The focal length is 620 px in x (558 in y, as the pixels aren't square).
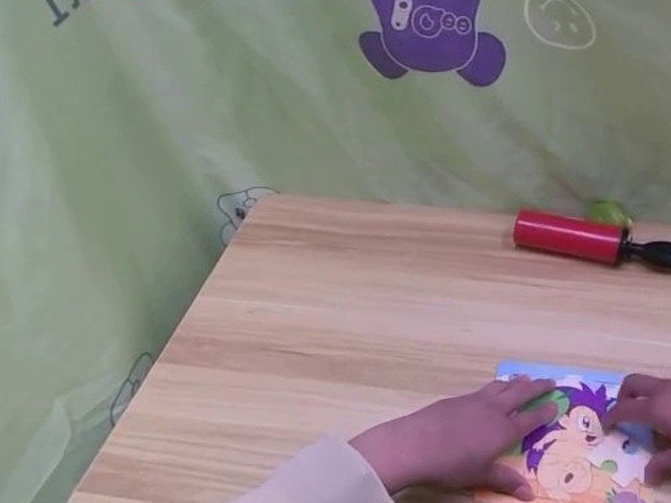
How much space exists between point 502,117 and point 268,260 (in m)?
0.324

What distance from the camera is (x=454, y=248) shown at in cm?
71.7

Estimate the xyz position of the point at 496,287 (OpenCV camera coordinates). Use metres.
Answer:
(0.173, 0.044, 0.656)

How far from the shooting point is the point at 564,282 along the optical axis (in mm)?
638

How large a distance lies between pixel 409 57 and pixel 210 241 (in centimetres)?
39.6

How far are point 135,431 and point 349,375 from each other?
0.645 ft

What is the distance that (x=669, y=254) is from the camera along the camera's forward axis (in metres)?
0.615

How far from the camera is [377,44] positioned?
1.893 feet

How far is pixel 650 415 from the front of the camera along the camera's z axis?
443mm

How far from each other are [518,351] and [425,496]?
0.173 m

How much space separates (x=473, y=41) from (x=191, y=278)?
0.459m

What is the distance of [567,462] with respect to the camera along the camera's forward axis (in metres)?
0.507

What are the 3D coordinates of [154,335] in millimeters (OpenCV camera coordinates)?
(-188, 100, 745)

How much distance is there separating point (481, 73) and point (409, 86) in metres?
0.077

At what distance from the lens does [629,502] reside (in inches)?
18.54

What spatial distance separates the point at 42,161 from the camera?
0.577 m

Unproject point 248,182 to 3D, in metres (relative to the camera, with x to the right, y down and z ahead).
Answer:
(-0.104, -0.096, 0.829)

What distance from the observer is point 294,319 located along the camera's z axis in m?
0.692
